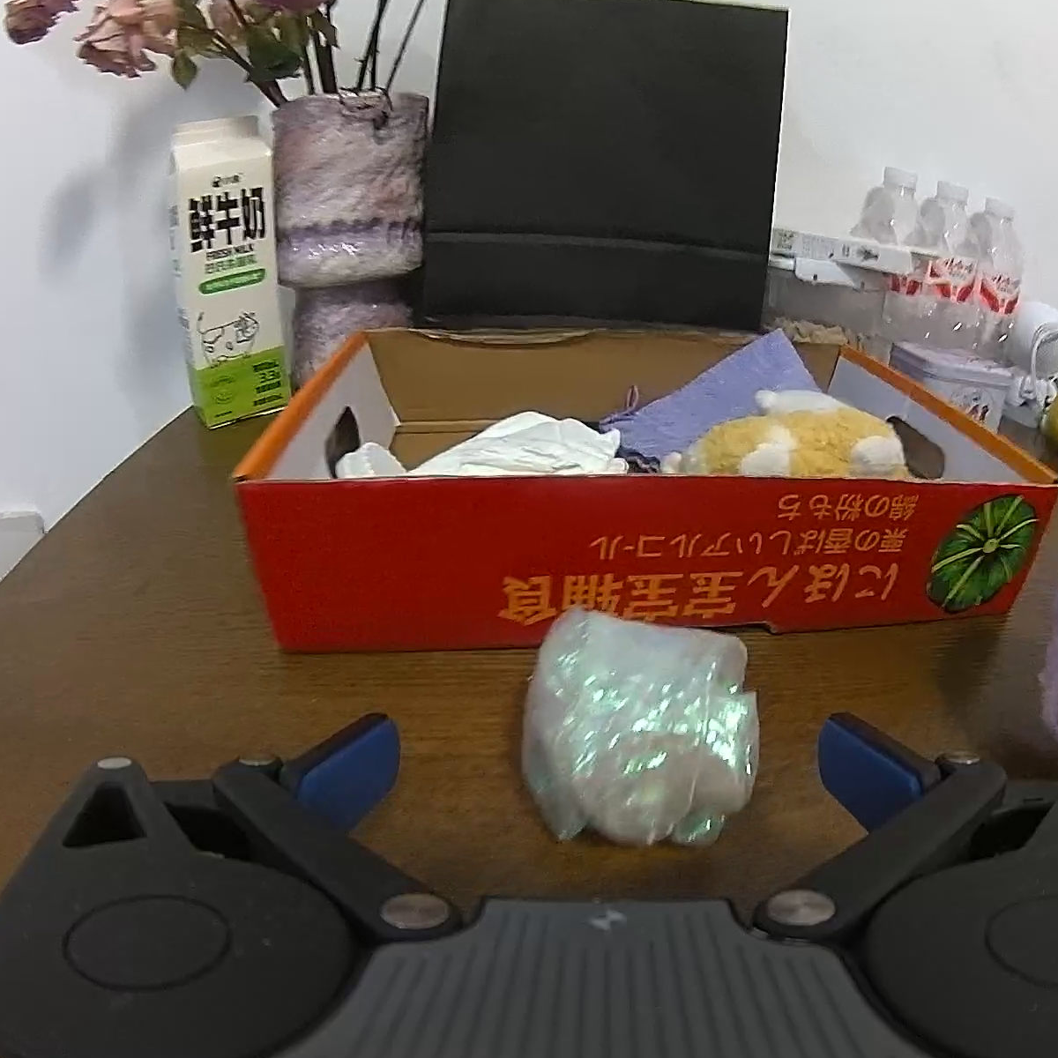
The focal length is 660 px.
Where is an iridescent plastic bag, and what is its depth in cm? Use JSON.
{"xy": [639, 718], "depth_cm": 14.3}
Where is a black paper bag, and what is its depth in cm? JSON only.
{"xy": [605, 150], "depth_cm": 40.3}
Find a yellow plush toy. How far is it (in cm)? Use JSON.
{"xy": [806, 432], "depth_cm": 26.7}
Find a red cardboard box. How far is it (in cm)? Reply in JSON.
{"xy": [360, 563], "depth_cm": 20.5}
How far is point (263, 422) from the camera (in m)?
0.43
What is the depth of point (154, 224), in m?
0.47
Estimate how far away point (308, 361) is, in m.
0.46
